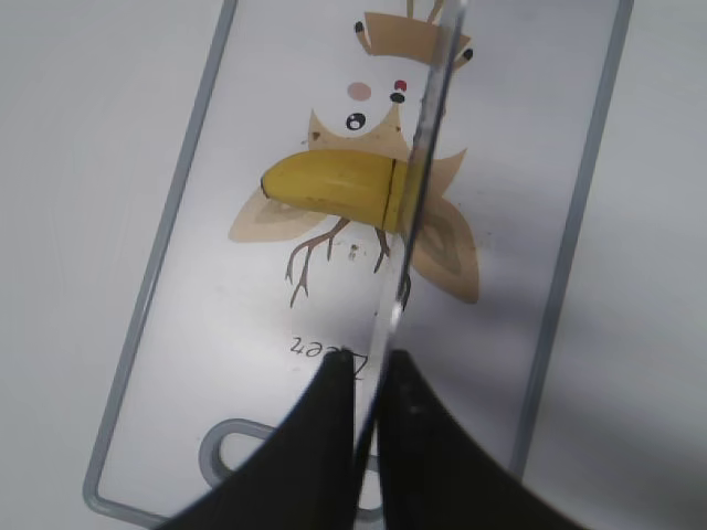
banana position in the image ... 333,186
straight-line distance the spot at 274,166 to the spot at 590,81 ... 17.9 cm.
estimated 3D distance, the spot at 573,297 to the spot at 315,99 ... 17.8 cm.
